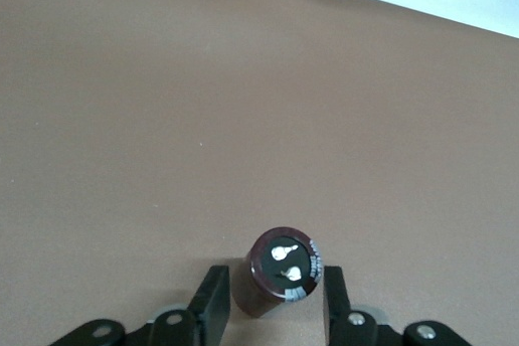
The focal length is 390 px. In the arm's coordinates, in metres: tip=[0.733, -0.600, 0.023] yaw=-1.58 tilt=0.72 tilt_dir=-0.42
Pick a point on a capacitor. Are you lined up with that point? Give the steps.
Capacitor: pixel (282, 272)
Where the gripper would land if it went straight down: (275, 302)
Offset right in the image ≈ -0.003 m
Offset up in the image ≈ 0.008 m
Image right, in the arm's axes = (cos(yaw), sin(yaw)) = (cos(-1.58), sin(-1.58)) = (-0.009, -1.000)
Image up, in the arm's axes = (-sin(yaw), cos(yaw)) = (1.000, -0.009)
Move = offset right · image right + offset up · image up = -0.003 · (-0.009, -1.000) + 0.008 · (1.000, -0.009) = (0.008, 0.003) m
Target = tip + move = (0.733, -0.600) + (0.008, 0.003) = (0.741, -0.597) m
Length of the move = √(0.008² + 0.003²) = 0.009 m
Lined up (within 0.02 m)? 0.009 < 0.02, so yes
